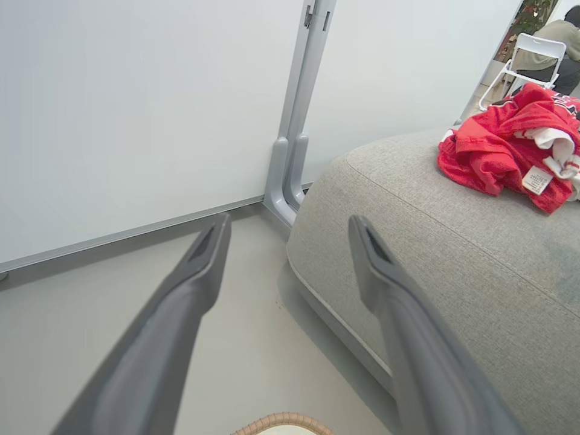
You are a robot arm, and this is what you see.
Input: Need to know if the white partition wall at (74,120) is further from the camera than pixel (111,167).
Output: No
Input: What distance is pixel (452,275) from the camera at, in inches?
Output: ~12.8 inches
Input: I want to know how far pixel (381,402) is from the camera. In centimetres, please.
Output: ~48.5 centimetres
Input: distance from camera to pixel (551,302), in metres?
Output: ~0.281 metres
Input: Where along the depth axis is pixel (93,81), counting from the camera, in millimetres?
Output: ~380 millimetres
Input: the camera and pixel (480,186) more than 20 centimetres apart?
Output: Yes
